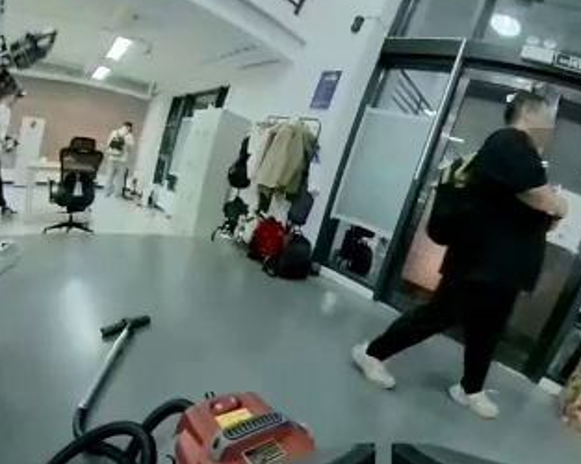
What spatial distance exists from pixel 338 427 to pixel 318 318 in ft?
3.48

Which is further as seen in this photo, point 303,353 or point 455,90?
point 455,90

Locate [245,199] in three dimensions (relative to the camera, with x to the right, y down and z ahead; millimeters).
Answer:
(-544, -398, 3631)

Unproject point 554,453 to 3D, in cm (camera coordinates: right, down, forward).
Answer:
(131.2, 112.9, 71.3)

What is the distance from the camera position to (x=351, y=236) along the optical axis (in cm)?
310.1

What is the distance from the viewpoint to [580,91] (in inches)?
58.06

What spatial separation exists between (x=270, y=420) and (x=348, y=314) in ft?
6.09

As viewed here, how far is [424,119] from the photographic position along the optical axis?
255.8 centimetres

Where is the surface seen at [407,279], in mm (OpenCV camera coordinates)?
(1105, 431, 2503)

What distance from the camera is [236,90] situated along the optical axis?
458.4 cm

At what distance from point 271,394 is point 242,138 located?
344.7cm

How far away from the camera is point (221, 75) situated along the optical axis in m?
5.07

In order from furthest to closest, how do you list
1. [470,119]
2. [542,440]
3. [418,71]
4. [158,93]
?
1. [158,93]
2. [418,71]
3. [470,119]
4. [542,440]

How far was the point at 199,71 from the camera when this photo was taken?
5.38 metres

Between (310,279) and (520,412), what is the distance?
2.24 metres

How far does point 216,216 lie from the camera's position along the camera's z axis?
3972 mm

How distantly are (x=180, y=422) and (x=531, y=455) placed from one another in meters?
1.57

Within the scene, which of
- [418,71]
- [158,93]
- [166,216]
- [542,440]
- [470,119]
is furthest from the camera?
[158,93]

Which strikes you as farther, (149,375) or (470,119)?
(470,119)

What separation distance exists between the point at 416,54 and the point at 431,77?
11.76 inches

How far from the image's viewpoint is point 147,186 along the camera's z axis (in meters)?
6.71

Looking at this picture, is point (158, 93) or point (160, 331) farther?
point (158, 93)

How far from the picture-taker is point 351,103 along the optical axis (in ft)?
9.77
